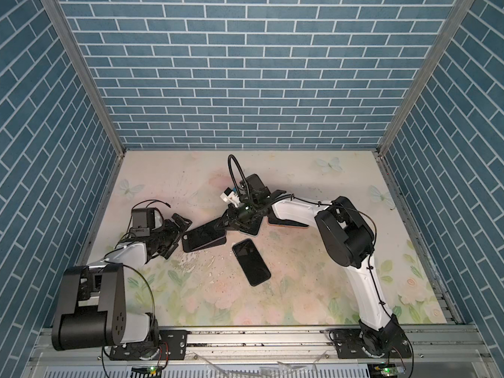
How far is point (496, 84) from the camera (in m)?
0.71
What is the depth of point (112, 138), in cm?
119.7
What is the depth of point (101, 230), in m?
0.99
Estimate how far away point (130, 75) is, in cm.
99.4
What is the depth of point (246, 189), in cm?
84.1
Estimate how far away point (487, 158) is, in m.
0.74
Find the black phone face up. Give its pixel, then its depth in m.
(253, 266), 0.892 m
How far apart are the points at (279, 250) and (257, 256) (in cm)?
8.1
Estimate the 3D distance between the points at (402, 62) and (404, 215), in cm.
56.2
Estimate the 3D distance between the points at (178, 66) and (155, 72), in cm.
9.0
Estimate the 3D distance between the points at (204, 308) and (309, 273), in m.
0.34
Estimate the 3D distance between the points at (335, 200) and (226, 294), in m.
0.46
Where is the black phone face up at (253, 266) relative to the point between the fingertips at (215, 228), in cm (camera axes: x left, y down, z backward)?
-12.6, 11.5, 2.9
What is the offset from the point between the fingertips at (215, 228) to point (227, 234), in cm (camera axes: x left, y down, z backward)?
-4.0, 3.1, -5.1
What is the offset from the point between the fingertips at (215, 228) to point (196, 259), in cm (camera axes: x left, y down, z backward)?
6.3, 10.2, 0.7
